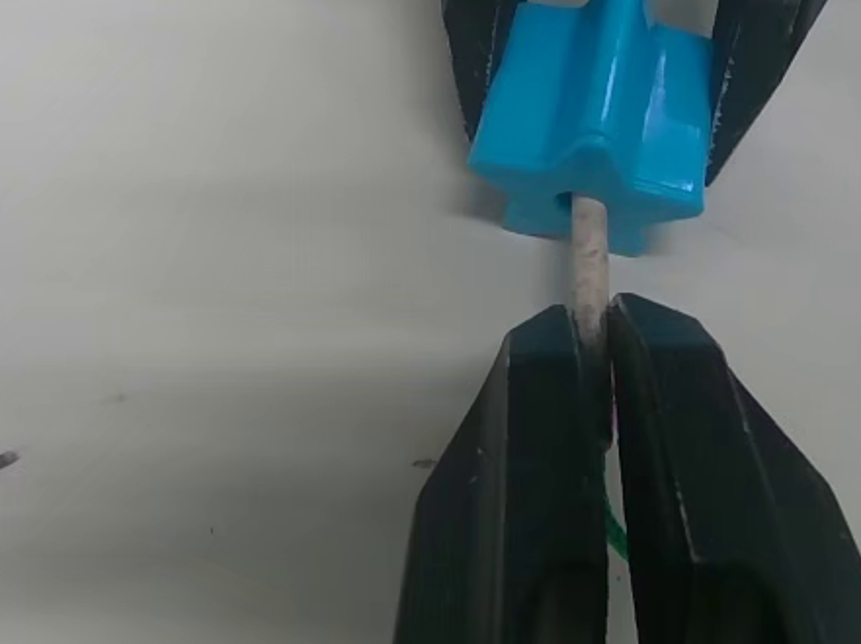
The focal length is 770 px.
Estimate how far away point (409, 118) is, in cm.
12.7
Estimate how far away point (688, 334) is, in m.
0.08
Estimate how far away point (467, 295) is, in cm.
11.7
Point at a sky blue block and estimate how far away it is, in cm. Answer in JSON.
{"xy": [596, 110], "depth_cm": 10.1}
